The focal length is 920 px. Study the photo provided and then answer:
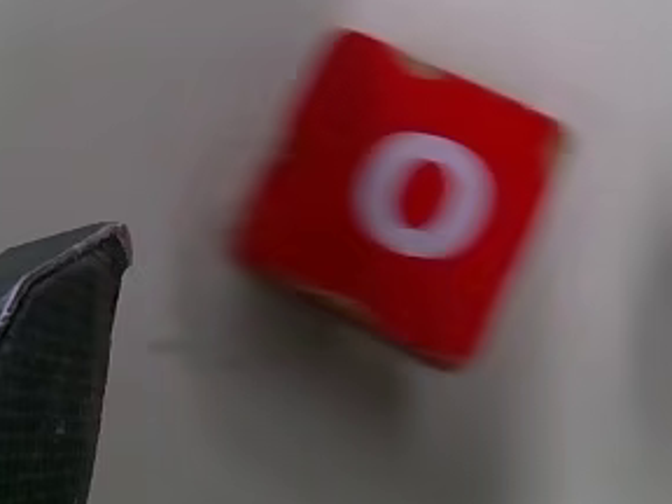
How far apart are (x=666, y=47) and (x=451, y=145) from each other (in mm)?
34

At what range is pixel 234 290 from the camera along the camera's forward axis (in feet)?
0.35

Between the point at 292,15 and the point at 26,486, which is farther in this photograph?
the point at 292,15

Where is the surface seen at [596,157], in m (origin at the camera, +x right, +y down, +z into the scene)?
(0.031, -0.011, 0.111)

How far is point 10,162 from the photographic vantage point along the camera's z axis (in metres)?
0.11

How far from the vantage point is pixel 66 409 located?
82 millimetres

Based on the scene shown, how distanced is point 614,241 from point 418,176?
0.086 feet

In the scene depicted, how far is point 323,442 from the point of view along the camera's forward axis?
0.346ft

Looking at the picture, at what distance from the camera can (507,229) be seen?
10.2cm

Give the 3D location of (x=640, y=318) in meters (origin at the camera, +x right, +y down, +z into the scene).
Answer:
(0.035, 0.007, 0.108)

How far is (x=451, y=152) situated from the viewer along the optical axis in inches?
3.98

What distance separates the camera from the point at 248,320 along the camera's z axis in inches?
4.23

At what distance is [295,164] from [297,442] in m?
0.03

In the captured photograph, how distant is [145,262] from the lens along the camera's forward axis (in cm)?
10.8

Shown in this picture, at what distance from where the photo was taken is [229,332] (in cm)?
10.7

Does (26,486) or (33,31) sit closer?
(26,486)

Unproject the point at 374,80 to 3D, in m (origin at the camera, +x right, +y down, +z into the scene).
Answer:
(0.004, -0.019, 0.101)

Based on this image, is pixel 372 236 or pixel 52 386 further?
pixel 372 236

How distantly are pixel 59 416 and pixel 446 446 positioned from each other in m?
0.05
